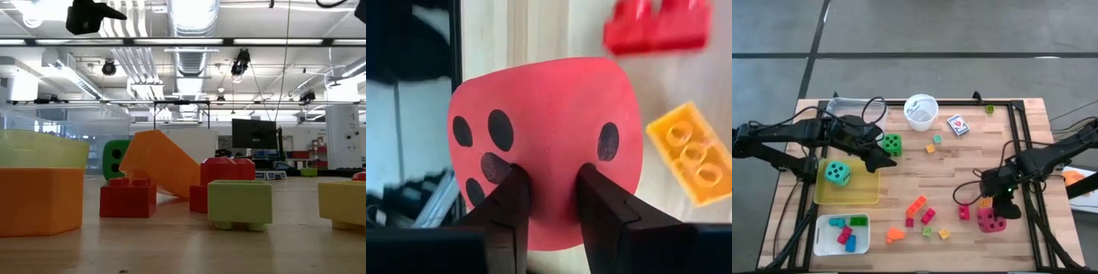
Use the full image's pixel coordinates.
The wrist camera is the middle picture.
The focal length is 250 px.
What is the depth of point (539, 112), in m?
0.090
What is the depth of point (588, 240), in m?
0.085
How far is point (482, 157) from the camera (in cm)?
11.4
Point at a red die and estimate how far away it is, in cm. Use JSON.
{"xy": [549, 145], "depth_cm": 9.1}
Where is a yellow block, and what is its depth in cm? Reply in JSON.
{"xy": [697, 164], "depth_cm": 16.3}
